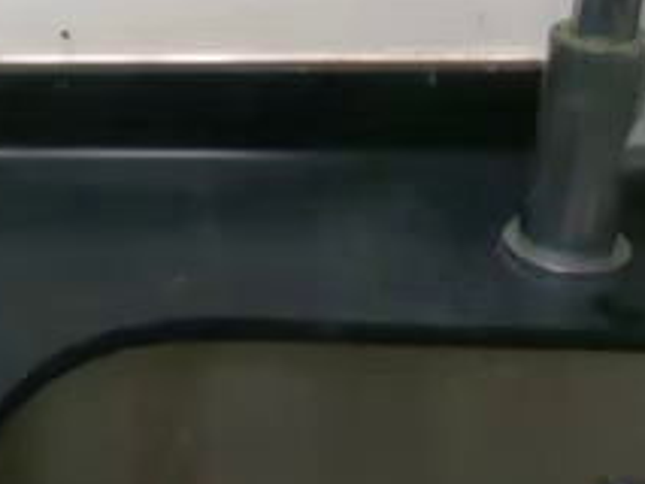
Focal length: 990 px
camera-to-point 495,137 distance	50.1cm
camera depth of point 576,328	39.1cm
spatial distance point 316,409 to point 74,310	9.9cm
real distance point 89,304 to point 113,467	6.3cm
